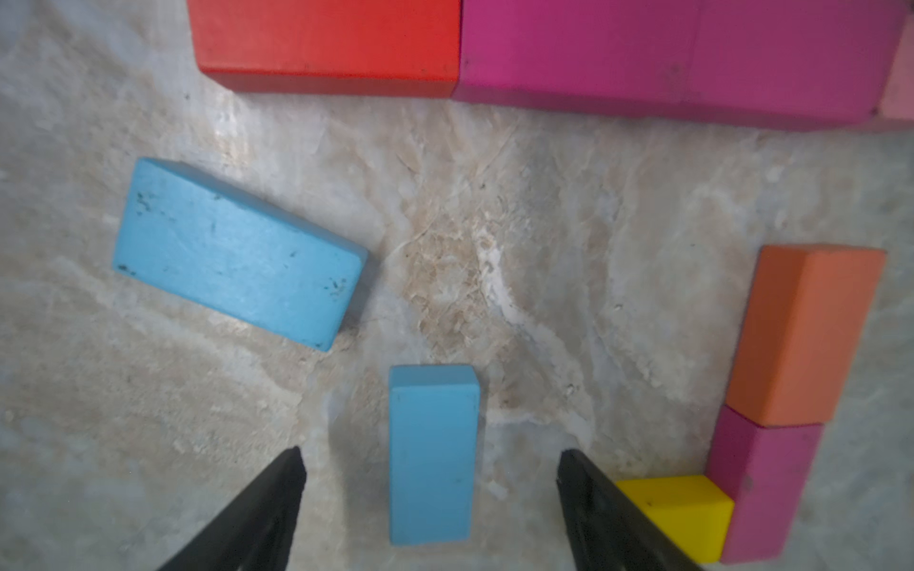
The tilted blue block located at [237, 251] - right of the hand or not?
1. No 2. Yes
1
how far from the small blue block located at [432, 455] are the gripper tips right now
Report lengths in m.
0.011 metres
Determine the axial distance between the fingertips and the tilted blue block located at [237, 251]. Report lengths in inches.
0.6 inches
